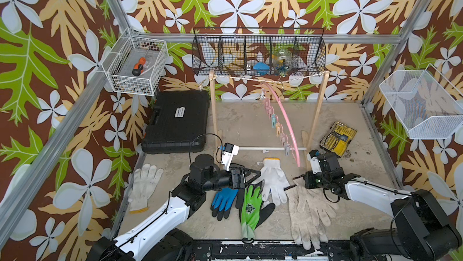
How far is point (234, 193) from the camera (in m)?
0.85
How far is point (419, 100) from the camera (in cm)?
86.7
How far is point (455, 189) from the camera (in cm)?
71.0
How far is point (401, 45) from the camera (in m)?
0.97
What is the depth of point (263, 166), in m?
0.97
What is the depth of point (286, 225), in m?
0.82
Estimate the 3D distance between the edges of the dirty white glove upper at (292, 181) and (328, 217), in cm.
18.9
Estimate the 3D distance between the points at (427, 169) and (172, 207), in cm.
92.3
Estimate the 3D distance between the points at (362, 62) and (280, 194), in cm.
76.1
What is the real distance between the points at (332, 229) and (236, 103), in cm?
77.5
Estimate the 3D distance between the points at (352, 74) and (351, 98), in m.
0.19
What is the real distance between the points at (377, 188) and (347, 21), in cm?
69.8
